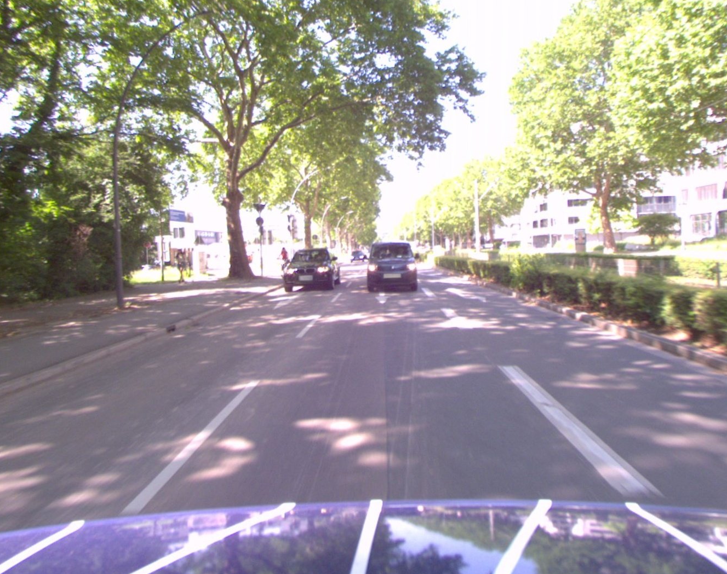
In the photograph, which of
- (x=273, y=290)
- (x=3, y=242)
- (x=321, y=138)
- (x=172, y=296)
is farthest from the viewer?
(x=321, y=138)

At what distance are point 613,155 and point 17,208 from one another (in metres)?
42.6

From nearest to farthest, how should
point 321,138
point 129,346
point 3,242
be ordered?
point 129,346 → point 3,242 → point 321,138

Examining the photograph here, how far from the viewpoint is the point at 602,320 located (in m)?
9.64

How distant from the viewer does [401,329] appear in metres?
9.87

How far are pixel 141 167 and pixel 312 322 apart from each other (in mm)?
13665

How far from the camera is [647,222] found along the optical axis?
50.9 meters

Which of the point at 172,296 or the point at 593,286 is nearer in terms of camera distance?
the point at 593,286

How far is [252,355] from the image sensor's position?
8348mm

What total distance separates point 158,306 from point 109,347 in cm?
674

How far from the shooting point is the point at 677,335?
7.63 m

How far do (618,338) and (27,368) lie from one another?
9435 millimetres

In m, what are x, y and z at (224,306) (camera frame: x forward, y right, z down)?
(15.20, -4.15, 0.56)

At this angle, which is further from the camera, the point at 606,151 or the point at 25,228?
the point at 606,151

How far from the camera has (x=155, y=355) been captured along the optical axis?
29.7ft

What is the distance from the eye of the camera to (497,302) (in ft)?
46.2

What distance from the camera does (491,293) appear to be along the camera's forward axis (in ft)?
54.8

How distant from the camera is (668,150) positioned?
3392cm

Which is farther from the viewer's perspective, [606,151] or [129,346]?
[606,151]

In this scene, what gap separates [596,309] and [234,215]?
19695 mm

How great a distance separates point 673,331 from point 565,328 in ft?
6.93

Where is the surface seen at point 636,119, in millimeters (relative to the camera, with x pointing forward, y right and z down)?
(27992, 15990, -9812)

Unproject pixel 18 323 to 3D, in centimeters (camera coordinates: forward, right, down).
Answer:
(1240, -830, 84)
